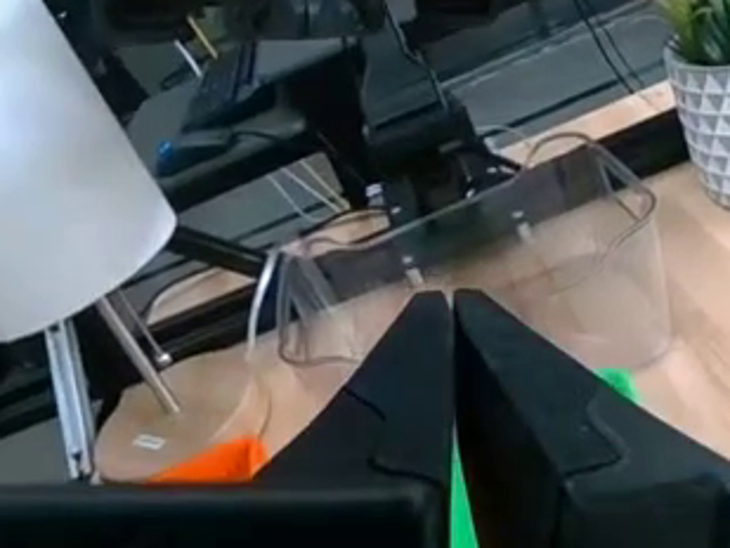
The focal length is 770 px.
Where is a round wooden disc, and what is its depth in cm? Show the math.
Pixel: (147, 438)
Edges: (98, 445), (259, 383)
Apparent span = sqrt((259 - 98)^2 + (445 - 383)^2) = 173 px
Real span: about 14.1 cm
Depth = focal length * real span / apparent span = 770 * 14.1 / 173 = 62.8 cm
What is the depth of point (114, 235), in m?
0.509
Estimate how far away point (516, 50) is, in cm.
357.2
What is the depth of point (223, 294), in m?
0.797
